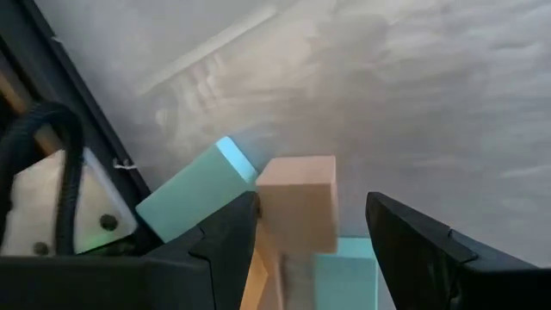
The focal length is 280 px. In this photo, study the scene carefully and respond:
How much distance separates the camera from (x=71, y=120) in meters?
0.119

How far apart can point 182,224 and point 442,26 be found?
5.55 inches

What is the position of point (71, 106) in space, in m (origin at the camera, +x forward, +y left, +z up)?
(0.134, 0.100, 0.025)

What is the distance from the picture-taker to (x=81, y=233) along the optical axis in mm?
142

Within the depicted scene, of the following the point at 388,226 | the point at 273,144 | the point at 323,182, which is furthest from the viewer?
the point at 273,144

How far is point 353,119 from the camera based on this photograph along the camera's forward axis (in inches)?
4.72

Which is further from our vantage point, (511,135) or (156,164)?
(156,164)

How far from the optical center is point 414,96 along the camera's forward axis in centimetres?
11.2

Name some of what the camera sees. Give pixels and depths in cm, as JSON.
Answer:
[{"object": "tan block", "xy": [300, 200], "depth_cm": 10.9}, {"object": "teal block", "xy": [194, 194], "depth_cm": 13.1}]

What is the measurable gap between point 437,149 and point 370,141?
0.028 meters

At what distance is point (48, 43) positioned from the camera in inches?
5.15

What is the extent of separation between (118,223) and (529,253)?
0.193m

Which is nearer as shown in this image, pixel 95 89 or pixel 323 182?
pixel 323 182

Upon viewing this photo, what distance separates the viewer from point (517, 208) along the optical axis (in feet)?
0.390

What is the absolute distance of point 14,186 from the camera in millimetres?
137

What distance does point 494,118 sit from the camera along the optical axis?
10.9 cm

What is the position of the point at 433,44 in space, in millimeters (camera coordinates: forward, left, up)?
(105, -59, 43)

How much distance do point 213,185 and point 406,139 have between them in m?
0.087
